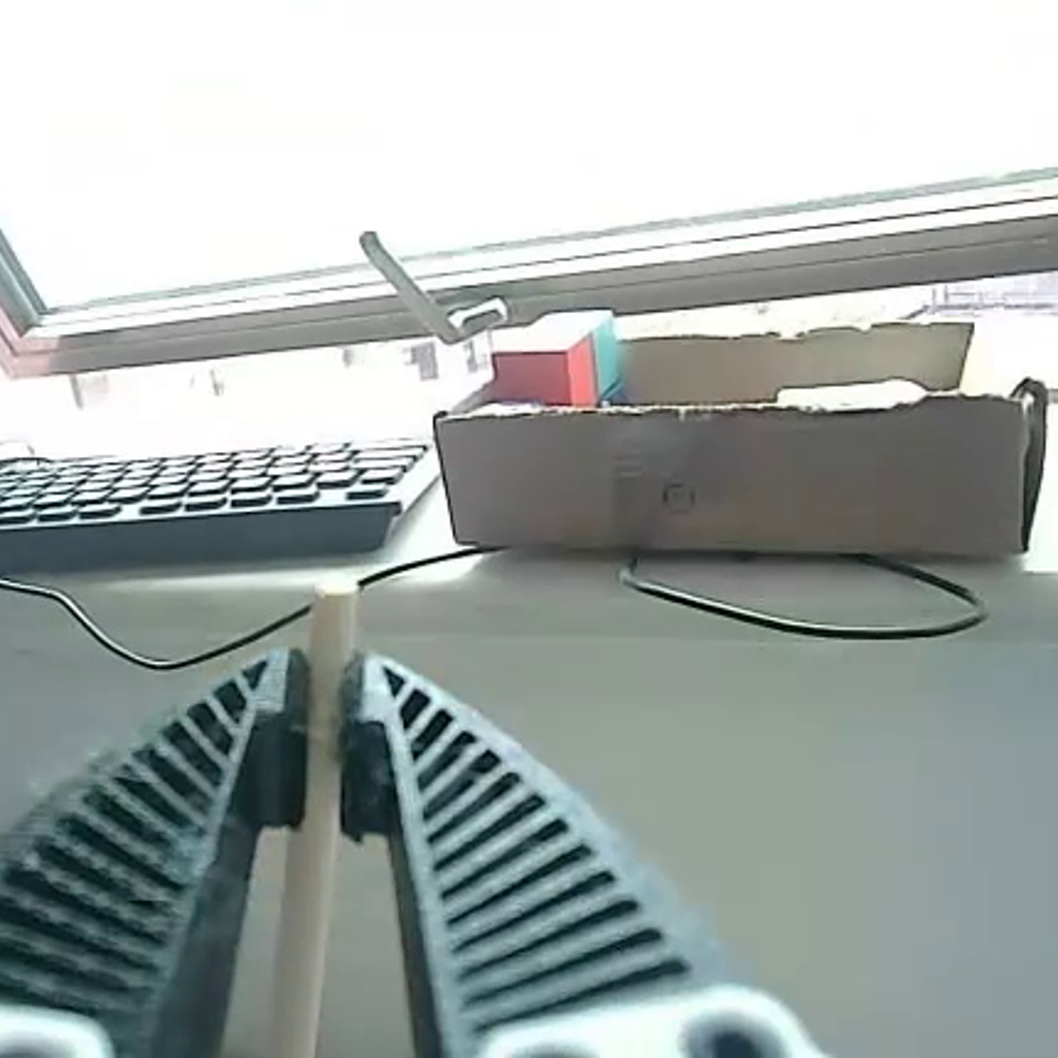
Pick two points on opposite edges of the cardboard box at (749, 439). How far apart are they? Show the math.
Physical size ≈ 17.9 cm
Endpoints: (439, 439), (1044, 439)
Size in pixels = 1044 - 439 = 605 px
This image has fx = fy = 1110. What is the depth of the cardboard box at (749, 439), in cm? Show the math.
Depth = focal length * physical size / size in pixels = 1110 * 17.9 / 605 = 32.8 cm
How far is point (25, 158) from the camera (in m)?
0.797
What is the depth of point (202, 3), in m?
0.684
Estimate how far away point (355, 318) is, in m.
0.781
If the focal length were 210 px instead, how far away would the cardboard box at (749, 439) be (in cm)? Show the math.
Depth = focal length * physical size / size in pixels = 210 * 17.9 / 605 = 6.2 cm
